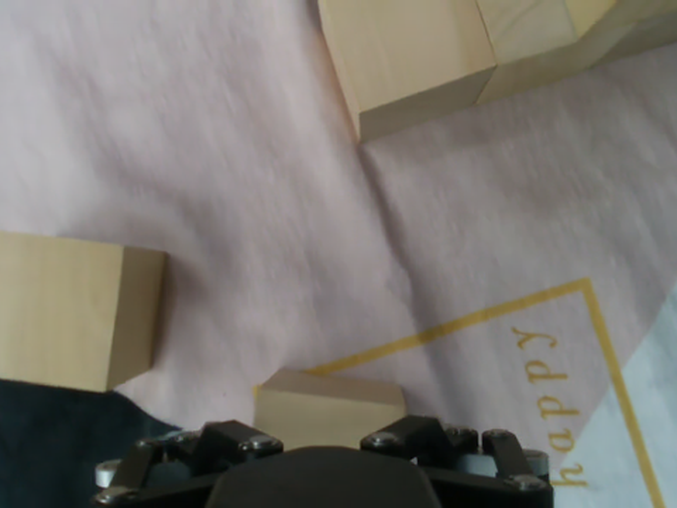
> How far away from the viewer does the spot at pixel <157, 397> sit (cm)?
Approx. 31.4 cm
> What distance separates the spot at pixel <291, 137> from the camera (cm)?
Approx. 31.7 cm
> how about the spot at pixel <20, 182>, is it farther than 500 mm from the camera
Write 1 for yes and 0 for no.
0
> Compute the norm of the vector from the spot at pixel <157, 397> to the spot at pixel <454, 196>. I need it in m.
Approx. 0.177 m
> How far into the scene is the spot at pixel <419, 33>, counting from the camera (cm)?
Approx. 25.7 cm
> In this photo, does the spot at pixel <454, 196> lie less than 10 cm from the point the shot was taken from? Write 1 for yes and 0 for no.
0
